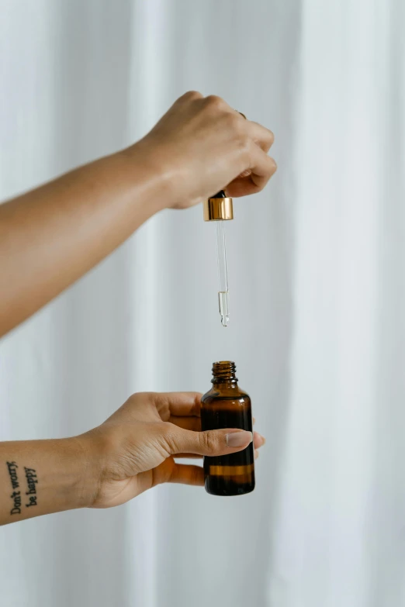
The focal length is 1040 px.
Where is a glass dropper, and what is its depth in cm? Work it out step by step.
Location: (219, 216)
Endpoints: (218, 193), (224, 325)
Size in the image = sqrt((224 - 218)^2 + (325 - 193)^2) = 132 px
Actual size ≈ 8.8 cm
Depth = focal length * actual size / size in the image = 1040 * 8.8 / 132 = 69.3 cm
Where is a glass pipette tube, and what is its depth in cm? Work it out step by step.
Location: (222, 273)
Endpoints: (219, 219), (225, 325)
Size in the image = sqrt((225 - 219)^2 + (325 - 219)^2) = 106 px
Actual size ≈ 7.7 cm
Depth = focal length * actual size / size in the image = 1040 * 7.7 / 106 = 75.5 cm
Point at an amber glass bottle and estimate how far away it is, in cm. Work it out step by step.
Location: (227, 416)
Endpoints: (223, 362), (232, 494)
Size in the image = sqrt((232 - 223)^2 + (494 - 362)^2) = 132 px
Actual size ≈ 9.3 cm
Depth = focal length * actual size / size in the image = 1040 * 9.3 / 132 = 73.3 cm
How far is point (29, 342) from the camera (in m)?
0.913
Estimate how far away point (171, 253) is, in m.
0.931
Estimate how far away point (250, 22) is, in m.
0.927
